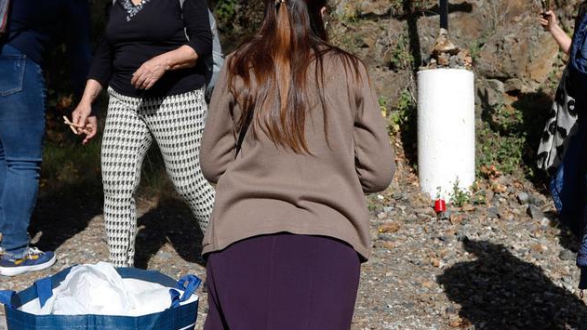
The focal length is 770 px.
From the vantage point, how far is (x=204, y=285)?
4644 mm

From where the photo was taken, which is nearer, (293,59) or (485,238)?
(293,59)

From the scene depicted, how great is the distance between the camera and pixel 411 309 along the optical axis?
446 centimetres

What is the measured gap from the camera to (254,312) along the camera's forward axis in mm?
2723

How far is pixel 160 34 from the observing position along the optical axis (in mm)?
4081

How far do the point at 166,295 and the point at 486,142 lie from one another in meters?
4.81

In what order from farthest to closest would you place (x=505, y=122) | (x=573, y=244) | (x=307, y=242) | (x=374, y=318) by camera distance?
(x=505, y=122)
(x=573, y=244)
(x=374, y=318)
(x=307, y=242)

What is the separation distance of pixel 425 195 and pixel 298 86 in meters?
3.93

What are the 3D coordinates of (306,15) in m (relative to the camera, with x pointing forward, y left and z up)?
(2.87, -0.05, 0.56)

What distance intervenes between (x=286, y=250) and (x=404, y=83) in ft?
16.9

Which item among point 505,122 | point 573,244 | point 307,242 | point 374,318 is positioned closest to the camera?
point 307,242

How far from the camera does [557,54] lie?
7.05 meters

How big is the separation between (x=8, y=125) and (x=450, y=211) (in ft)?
11.4

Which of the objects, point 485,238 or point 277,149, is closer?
point 277,149

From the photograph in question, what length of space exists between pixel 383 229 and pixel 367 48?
250cm

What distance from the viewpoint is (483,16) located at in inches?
293

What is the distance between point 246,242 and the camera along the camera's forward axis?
9.08 ft

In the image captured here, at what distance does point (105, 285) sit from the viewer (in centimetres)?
265

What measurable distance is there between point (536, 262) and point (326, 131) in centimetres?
297

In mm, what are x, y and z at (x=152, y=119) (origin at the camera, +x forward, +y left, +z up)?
(4169, 763, 246)

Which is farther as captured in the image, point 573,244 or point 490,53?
point 490,53

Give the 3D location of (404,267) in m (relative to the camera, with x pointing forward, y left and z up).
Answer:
(5.23, -0.76, -0.70)

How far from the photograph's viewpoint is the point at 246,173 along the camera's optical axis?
283 centimetres
